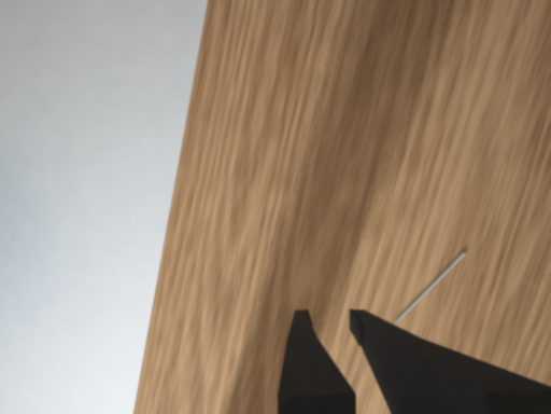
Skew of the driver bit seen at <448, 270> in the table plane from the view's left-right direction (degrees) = 51
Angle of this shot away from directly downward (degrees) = 14
